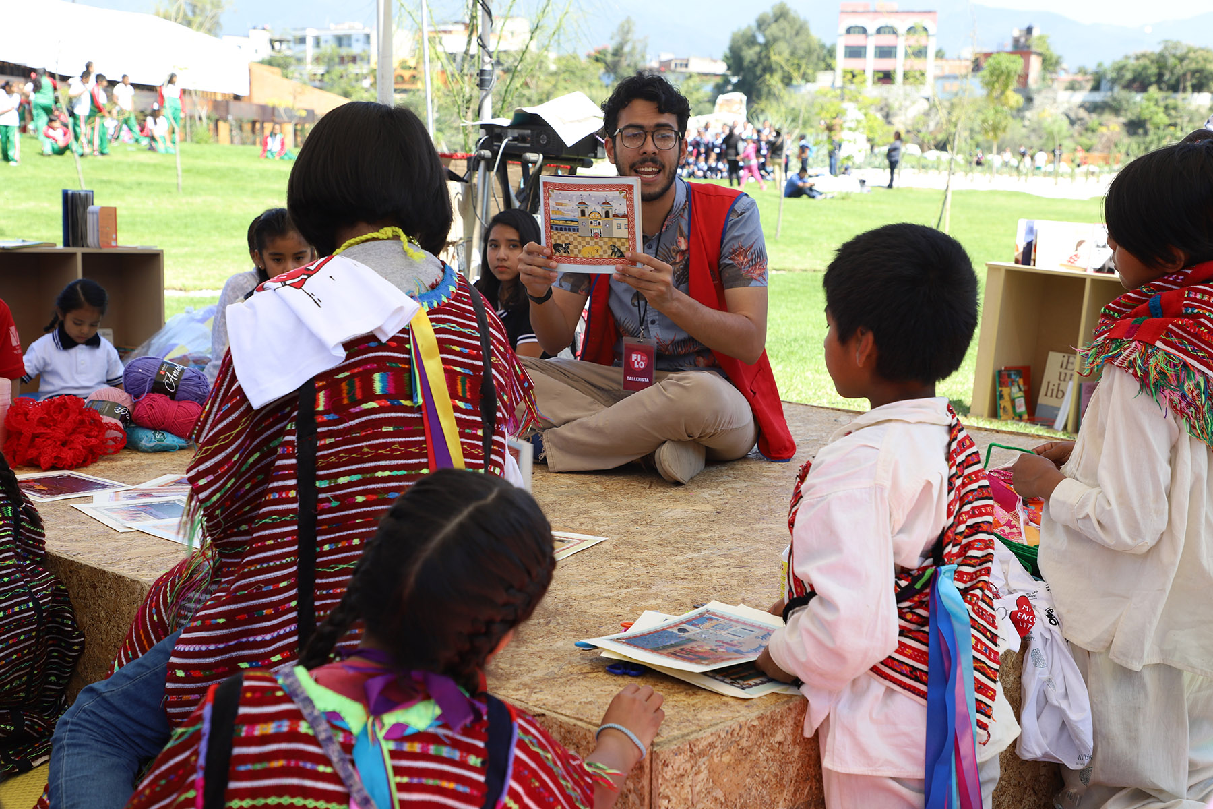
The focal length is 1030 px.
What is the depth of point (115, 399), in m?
4.49
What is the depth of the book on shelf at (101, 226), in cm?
619.9
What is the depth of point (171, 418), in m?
4.32
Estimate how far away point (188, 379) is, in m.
4.57
